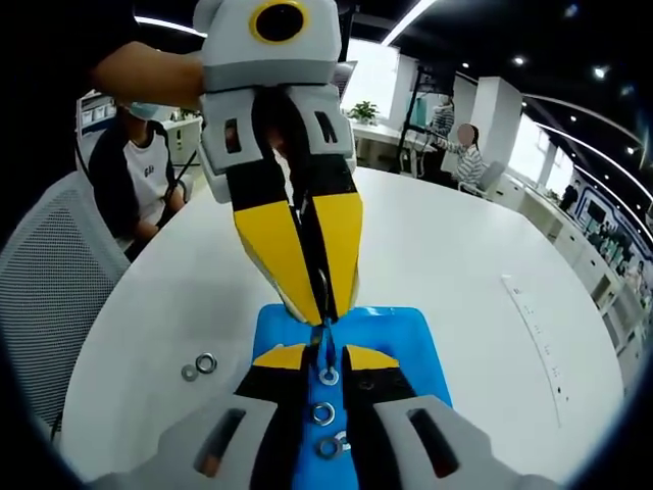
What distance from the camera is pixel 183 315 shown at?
170 millimetres

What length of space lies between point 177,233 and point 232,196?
10.59 inches

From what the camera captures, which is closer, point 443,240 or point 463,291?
point 463,291

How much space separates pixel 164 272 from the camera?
0.206 metres

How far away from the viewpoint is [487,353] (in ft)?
0.574

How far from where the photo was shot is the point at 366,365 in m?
0.083

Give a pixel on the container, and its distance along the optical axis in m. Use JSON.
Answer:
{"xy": [408, 347], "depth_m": 0.154}

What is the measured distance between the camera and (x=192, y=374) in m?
0.129

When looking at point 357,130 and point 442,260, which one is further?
point 357,130

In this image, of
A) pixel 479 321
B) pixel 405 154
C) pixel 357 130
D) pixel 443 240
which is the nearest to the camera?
pixel 479 321

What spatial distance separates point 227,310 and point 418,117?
1.843 metres

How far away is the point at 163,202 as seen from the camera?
0.625 m

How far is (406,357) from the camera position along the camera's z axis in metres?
0.153

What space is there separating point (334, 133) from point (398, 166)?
7.219 feet

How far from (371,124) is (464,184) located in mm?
1708

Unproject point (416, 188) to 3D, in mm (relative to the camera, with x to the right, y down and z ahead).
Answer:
(253, -175, 562)

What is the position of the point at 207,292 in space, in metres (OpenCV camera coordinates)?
(-0.127, 0.045, 0.199)

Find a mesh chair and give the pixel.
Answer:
(52, 296)

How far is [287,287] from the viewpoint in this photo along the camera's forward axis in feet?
0.232
